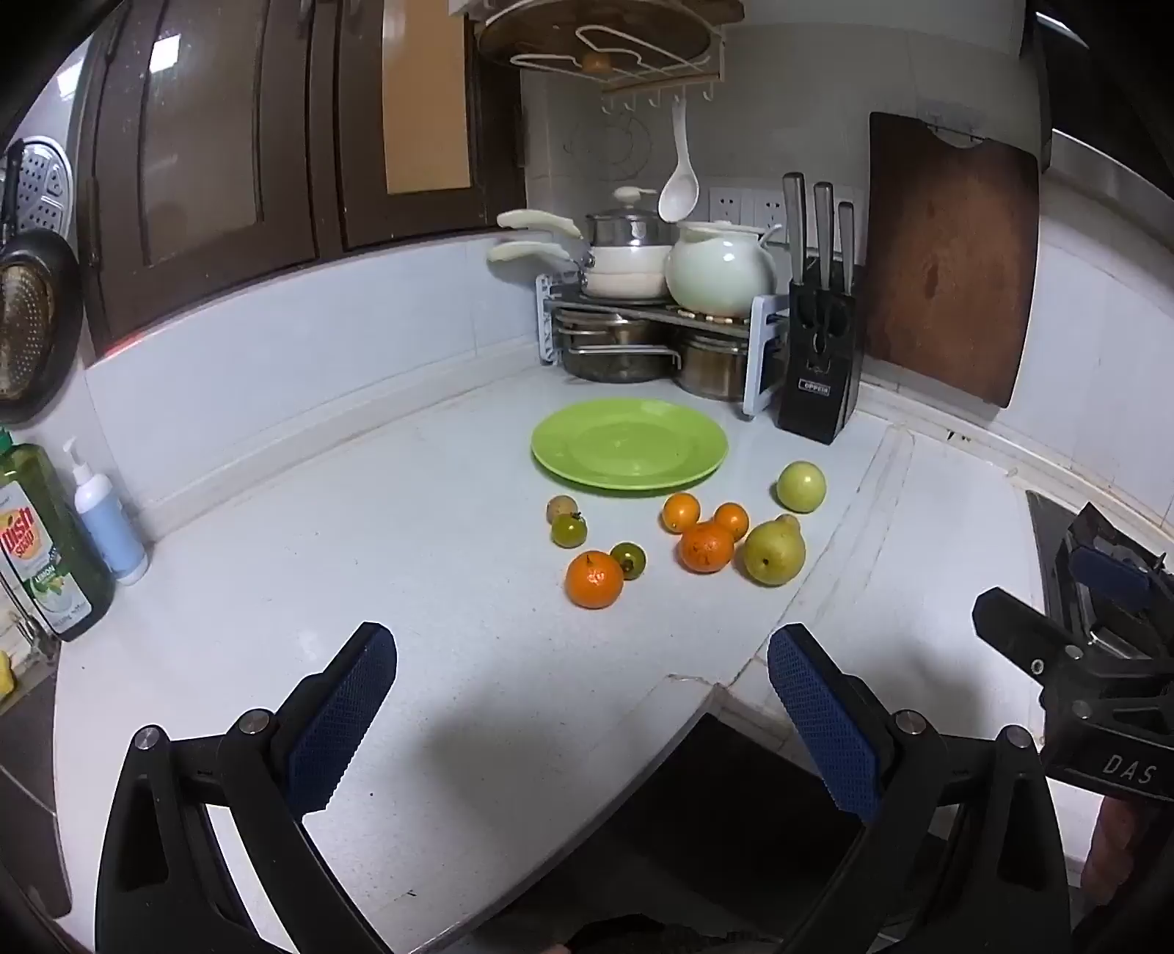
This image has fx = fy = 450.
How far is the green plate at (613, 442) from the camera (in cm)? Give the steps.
Real size ≈ 22.0 cm
Edges: (531, 444), (727, 444)
Size in pixels = 727 - 531 = 196 px
Depth = focal length · real size / size in pixels = 450 · 22.0 / 196 = 50.5 cm
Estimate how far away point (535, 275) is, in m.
0.73
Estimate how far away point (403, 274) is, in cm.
56.0
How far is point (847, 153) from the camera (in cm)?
43.1
